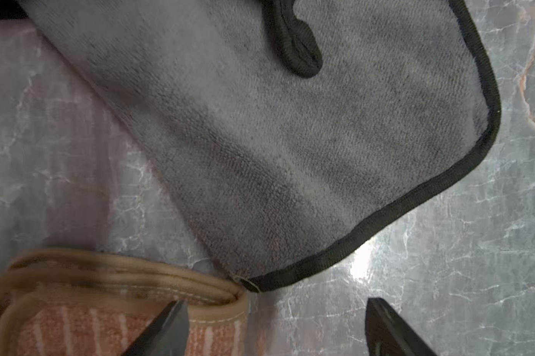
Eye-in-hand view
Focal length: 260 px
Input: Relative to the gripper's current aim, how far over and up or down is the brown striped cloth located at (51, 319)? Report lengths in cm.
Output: 10.3 left / 2.4 down
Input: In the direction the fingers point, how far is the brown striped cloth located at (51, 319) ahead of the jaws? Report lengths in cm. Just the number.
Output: 1.3
